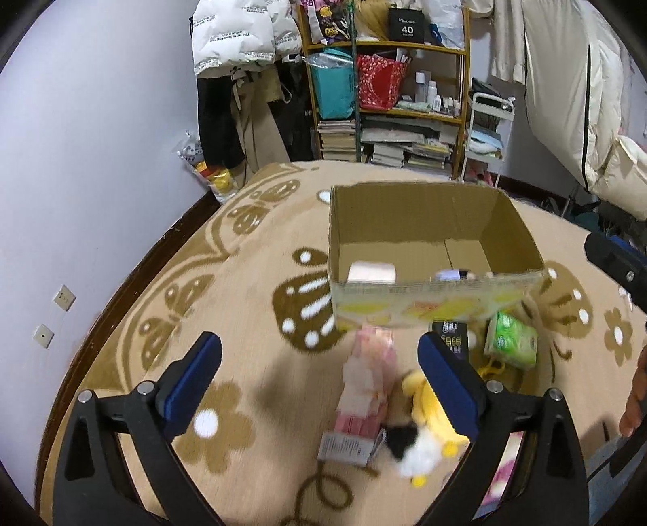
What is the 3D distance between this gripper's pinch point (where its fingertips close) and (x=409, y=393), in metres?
0.156

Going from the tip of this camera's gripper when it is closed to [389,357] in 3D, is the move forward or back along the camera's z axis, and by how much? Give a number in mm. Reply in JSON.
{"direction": "forward", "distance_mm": 121}

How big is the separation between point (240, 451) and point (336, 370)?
0.487ft

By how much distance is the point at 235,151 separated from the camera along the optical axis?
3.372ft

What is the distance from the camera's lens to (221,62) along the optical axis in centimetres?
56.8

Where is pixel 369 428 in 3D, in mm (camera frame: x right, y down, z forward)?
(49, 162, 203)

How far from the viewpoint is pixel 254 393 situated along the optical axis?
0.253 metres

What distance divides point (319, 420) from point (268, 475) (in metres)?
0.088

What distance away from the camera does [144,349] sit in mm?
302

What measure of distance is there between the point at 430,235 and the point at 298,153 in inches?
40.36

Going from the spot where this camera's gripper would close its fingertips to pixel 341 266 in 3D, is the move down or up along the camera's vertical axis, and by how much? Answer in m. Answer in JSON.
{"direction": "up", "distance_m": 0.030}

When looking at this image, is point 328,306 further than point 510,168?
No

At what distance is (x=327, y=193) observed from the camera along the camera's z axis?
46.6 cm

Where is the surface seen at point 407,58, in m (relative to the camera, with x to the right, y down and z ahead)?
(0.364, -0.859, 0.728)

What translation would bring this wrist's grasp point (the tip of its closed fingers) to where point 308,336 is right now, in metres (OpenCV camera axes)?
(-0.014, 0.055, 0.168)

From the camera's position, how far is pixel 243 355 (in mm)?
285

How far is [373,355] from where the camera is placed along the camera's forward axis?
252 mm

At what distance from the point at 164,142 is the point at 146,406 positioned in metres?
1.252

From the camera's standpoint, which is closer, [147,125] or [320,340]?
[320,340]

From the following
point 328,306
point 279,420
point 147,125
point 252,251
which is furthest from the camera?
point 147,125

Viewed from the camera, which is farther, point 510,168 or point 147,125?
point 510,168

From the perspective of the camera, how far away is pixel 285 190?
1.750 ft

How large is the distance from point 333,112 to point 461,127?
1.873 ft

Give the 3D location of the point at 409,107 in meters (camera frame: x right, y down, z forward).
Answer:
(0.396, -0.688, 0.891)

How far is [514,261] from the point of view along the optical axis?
254 millimetres

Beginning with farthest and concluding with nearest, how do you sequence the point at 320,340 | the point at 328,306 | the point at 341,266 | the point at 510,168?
the point at 510,168, the point at 341,266, the point at 328,306, the point at 320,340

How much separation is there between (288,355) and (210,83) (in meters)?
1.072
